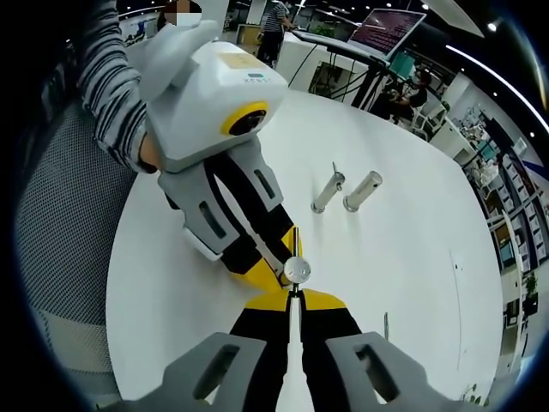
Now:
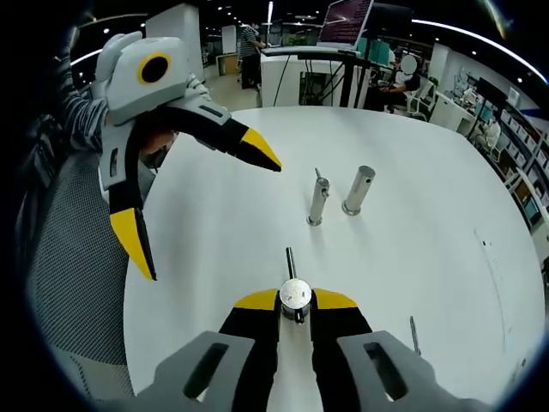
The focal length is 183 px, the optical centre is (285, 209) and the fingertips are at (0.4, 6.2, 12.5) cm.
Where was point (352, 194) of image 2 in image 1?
[355, 192]
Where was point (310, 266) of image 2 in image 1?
[309, 248]
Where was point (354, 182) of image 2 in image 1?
[361, 182]
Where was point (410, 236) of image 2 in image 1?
[396, 243]
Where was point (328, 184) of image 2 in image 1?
[343, 180]
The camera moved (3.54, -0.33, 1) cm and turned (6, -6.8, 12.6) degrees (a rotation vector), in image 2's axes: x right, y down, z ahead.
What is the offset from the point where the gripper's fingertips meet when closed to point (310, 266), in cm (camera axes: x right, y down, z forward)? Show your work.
Match in image 1: (309, 248)
Lens distortion: small
With the camera's turn undone = (309, 248) rotated by (-6, 6.8, -12.6) degrees = (343, 261)
Disparity in x = 343 - 310 = 33 px
Pixels from centre = 343 - 285 = 58 px
Depth = (focal length * move right - pixels from centre * move ahead) / disparity = (183 * 3.54 - 58 * 1) / 33 = (647.82 - 58) / 33 = 589.82 / 33 = 17.9 cm
Right of the camera ≈ 2.5 cm
Down from the camera ≈ 5.8 cm
From the fingertips = (right, down, depth) - fingertips = (2.5, 5.8, 17.9) - (0.4, 6.2, 12.5) = (2.1, -0.4, 5.4) cm
Between the fingers? no
